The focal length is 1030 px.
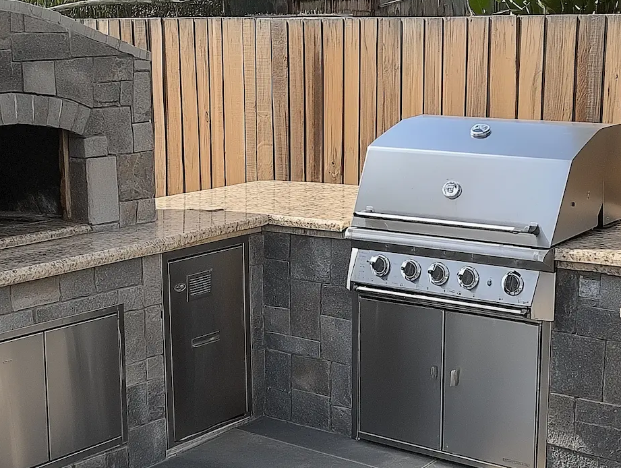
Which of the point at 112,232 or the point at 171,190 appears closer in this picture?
the point at 112,232

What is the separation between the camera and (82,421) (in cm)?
413

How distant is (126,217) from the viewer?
15.0 ft

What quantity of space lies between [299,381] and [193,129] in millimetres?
2482

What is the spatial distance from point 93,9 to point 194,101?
3.53 metres

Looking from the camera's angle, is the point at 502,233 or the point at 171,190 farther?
the point at 171,190

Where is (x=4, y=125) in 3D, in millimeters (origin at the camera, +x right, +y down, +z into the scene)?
(-1236, -440, 4110)

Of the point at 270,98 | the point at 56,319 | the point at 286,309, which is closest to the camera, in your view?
the point at 56,319

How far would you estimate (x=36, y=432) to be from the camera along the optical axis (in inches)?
156

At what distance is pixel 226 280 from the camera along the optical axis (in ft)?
15.4

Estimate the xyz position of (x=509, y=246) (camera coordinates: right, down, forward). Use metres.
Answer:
(0.76, 0.05, 4.02)

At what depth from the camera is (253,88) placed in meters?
6.34

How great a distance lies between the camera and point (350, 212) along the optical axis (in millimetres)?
4871

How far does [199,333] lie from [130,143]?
900 mm

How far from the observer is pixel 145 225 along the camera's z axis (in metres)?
4.60

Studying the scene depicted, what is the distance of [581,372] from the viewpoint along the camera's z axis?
13.2 feet

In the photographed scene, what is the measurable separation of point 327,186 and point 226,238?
3.89ft

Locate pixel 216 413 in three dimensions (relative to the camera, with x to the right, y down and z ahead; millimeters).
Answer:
(-436, 822, 4752)

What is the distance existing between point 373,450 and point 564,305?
1.14 meters

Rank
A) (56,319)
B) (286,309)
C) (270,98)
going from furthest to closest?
(270,98), (286,309), (56,319)

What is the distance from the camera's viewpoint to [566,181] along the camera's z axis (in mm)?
3964

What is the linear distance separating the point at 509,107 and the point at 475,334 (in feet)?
5.24

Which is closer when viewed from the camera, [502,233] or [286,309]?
[502,233]
